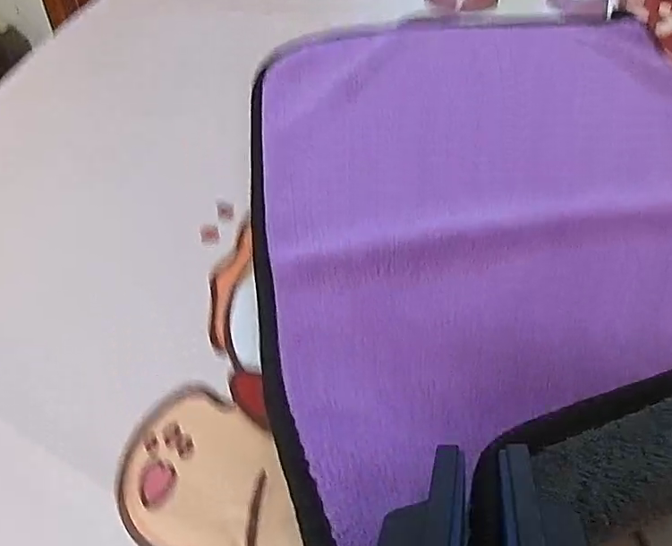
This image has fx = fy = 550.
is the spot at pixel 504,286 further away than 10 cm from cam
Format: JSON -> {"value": true}
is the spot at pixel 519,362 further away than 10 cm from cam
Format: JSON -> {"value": true}
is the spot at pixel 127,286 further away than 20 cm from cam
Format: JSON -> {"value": true}
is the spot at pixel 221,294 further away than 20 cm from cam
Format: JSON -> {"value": true}
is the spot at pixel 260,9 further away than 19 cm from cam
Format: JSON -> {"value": true}
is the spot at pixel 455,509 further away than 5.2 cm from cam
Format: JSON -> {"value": true}
